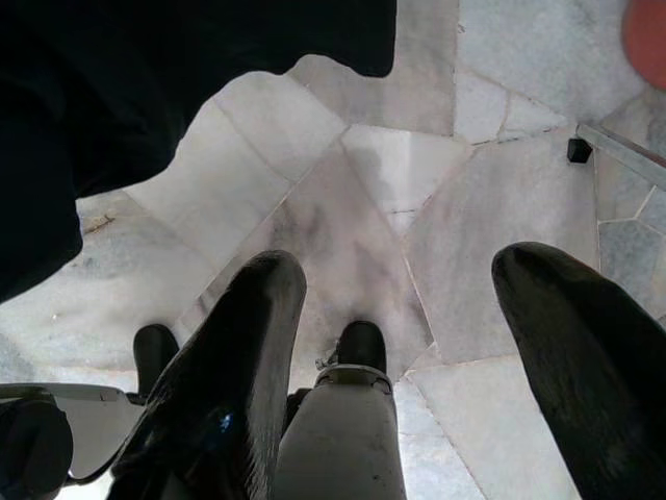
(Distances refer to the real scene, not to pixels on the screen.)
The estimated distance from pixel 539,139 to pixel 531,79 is 9.1 cm.
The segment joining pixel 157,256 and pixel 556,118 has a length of 64.7 cm.
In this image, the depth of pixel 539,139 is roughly 62.9 cm.
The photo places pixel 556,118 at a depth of 62.8 cm.
